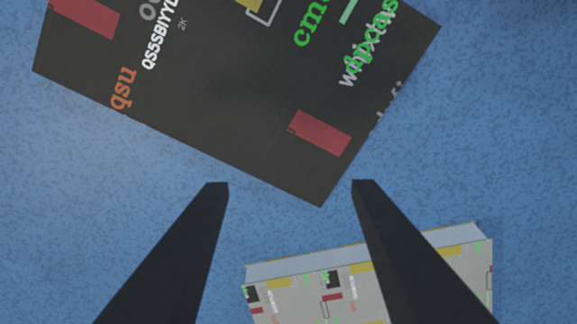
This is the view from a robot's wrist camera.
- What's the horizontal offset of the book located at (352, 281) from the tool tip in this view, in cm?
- right 5.0 cm
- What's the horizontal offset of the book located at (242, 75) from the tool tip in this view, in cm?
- left 2.9 cm
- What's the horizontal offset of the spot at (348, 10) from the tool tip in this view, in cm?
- right 3.6 cm
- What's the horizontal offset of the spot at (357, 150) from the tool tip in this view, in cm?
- right 4.8 cm
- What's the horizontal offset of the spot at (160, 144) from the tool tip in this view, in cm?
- left 9.1 cm
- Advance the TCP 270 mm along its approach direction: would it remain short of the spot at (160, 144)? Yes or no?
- no
